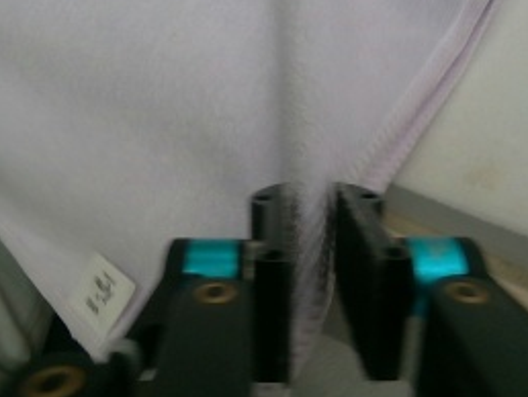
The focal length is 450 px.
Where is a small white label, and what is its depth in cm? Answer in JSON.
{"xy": [105, 293], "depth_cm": 15.0}
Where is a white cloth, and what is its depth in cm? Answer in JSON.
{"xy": [107, 93], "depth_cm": 17.0}
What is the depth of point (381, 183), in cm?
11.7
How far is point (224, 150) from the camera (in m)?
0.140
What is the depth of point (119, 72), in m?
0.170
